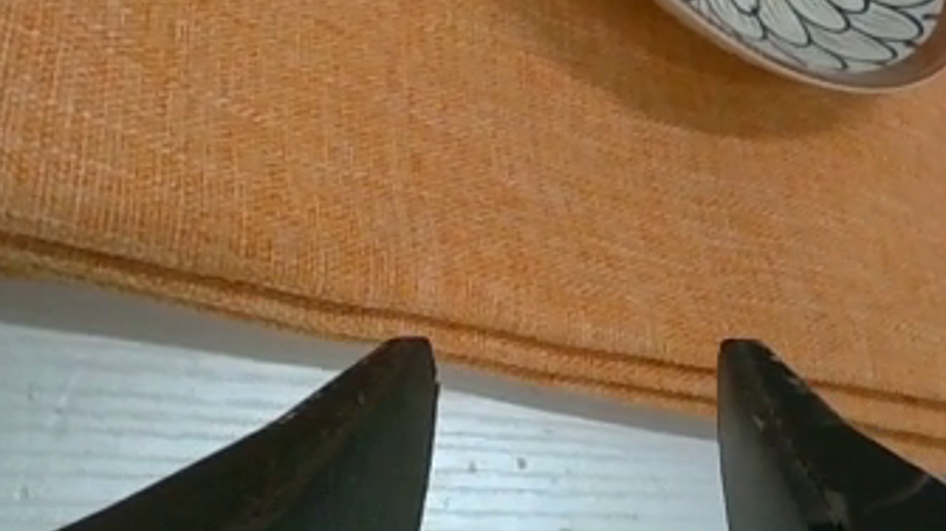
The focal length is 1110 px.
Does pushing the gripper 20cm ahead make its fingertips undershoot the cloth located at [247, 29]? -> No.
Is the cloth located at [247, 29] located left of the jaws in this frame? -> Yes.
